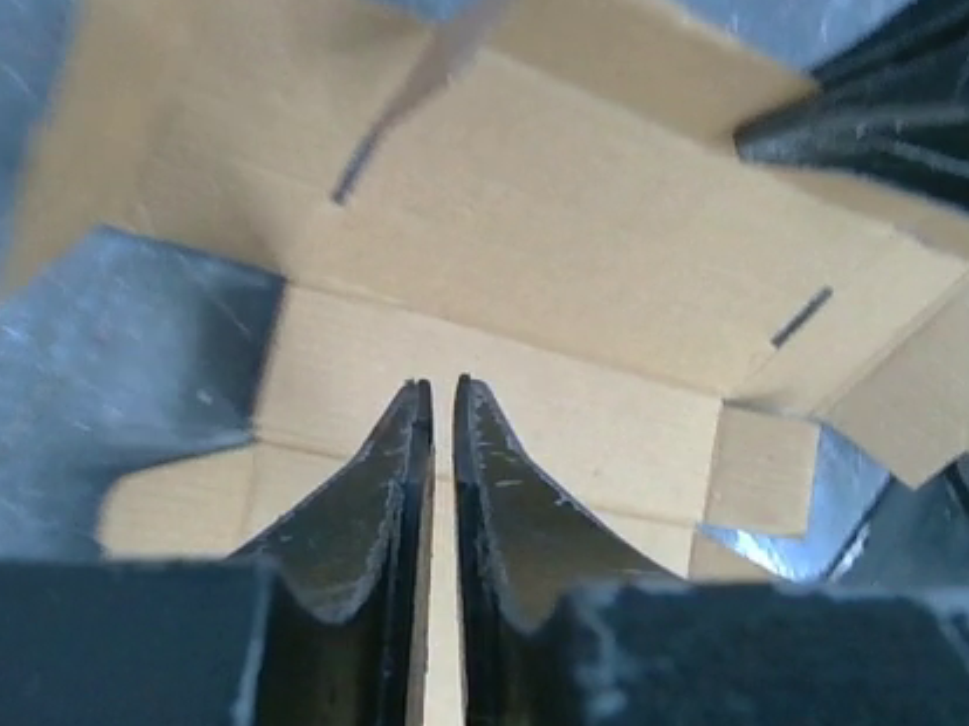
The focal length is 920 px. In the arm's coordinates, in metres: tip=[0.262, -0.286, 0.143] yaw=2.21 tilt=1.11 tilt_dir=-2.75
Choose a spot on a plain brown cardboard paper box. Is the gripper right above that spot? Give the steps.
Plain brown cardboard paper box: at (504, 193)
Where the gripper would land: (241, 432)
Gap right in the image ≈ 0.061 m
Gap up in the image ≈ 0.067 m
Image right, in the arm's axes = (cos(yaw), sin(yaw)) = (cos(2.21), sin(2.21)) = (-0.597, 0.803)
Image up, in the arm's axes = (-sin(yaw), cos(yaw)) = (-0.803, -0.597)
Move = gap right · image right + gap up · image up = 0.061 · (-0.597, 0.803) + 0.067 · (-0.803, -0.597) = (-0.090, 0.009) m
Goal = tip + move = (0.262, -0.286) + (-0.090, 0.009) = (0.172, -0.277) m
Distance to move = √((-0.090)² + 0.009²) = 0.090 m
Lined up (within 0.02 m)? 0.090 ≥ 0.02, so no
